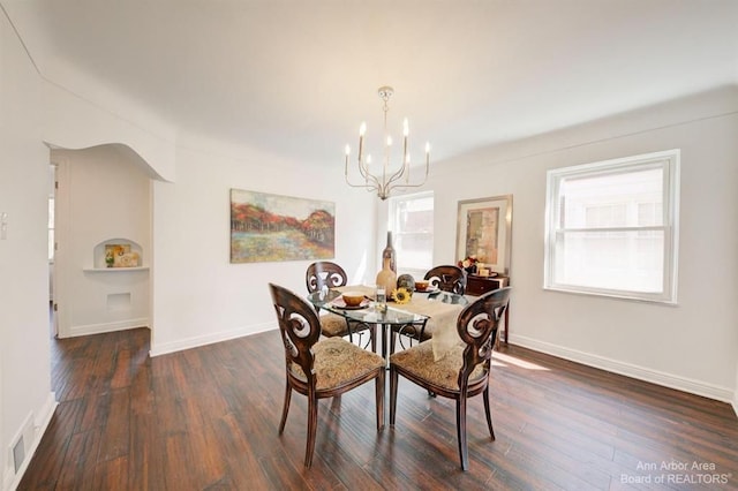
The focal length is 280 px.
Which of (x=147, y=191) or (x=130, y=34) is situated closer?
(x=130, y=34)

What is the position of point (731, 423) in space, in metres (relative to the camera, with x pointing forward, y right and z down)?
(1.96, 2.57, 1.26)

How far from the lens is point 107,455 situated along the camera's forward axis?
64.0 inches

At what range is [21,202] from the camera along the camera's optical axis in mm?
1548

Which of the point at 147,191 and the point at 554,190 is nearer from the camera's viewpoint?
the point at 554,190

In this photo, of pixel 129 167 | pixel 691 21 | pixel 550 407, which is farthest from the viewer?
pixel 129 167

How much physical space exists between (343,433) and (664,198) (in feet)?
11.2

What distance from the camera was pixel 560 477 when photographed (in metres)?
1.51

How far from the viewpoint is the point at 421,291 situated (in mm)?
2633

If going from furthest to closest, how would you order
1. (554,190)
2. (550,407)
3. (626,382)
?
(554,190) > (626,382) > (550,407)

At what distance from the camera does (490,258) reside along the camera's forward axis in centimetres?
365

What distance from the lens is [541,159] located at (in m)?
3.23

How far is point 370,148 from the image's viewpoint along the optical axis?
3.55 meters

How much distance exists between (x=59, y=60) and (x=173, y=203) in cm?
150

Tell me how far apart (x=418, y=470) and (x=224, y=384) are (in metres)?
1.81

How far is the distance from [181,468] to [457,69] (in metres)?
3.00

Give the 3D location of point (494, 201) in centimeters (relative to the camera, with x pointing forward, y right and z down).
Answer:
(363, 164, -58)

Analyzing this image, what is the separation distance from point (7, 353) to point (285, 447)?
1.53 meters

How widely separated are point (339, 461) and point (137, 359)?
8.64ft

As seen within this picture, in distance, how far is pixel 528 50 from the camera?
1722 mm

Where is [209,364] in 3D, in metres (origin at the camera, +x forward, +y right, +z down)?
(2.84, -1.63, 1.22)

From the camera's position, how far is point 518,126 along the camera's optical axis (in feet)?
9.46
